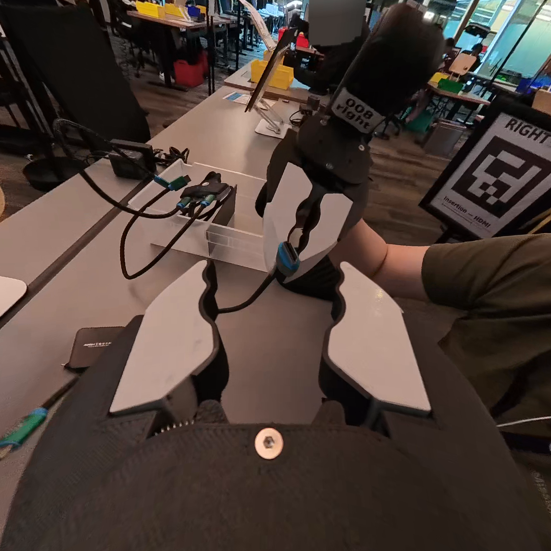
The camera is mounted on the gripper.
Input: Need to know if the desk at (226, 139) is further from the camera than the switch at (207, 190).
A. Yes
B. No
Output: A
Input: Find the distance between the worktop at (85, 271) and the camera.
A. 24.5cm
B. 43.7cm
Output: B
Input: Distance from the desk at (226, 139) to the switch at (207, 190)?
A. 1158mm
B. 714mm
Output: B
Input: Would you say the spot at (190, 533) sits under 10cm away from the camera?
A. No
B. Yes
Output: B
